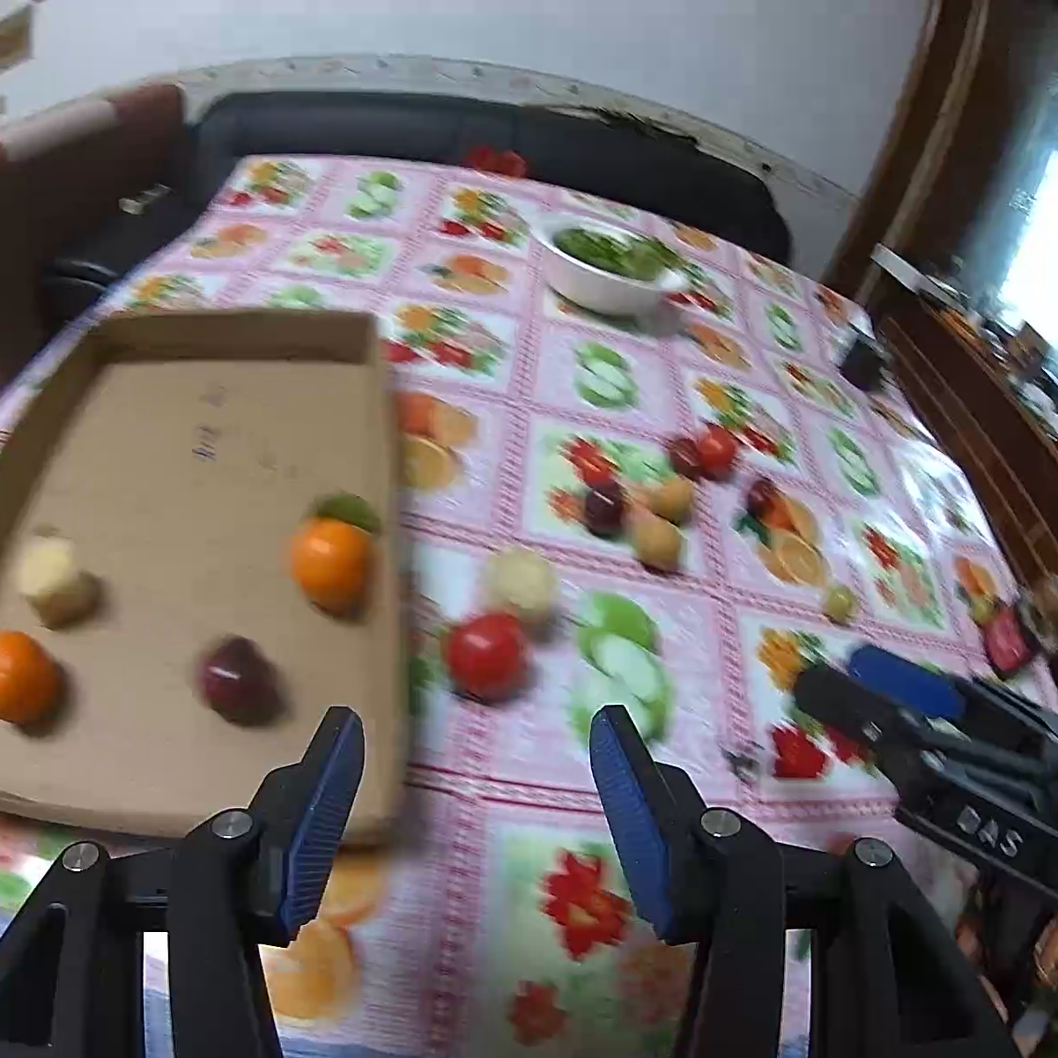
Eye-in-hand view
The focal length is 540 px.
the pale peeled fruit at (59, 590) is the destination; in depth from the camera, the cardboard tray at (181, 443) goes closer
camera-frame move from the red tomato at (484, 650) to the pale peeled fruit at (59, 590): 6.8 in left, 0.9 in up and 1.1 in back
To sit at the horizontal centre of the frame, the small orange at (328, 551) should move right.
